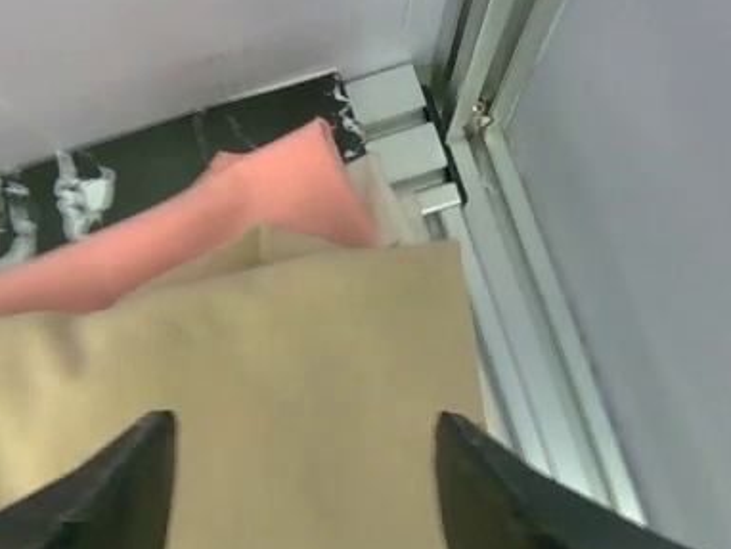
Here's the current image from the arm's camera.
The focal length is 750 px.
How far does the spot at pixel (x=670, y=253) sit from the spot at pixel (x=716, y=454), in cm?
It comes to 7.1cm.
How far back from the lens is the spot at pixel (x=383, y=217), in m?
It's 0.270m away.
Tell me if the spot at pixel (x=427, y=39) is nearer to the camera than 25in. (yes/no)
yes
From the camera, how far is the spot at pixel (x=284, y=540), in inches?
Looks like 7.4in.
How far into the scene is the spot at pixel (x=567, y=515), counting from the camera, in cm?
The spot at pixel (x=567, y=515) sits about 9.3cm away.
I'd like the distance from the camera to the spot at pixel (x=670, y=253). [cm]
It's 24.8cm away.
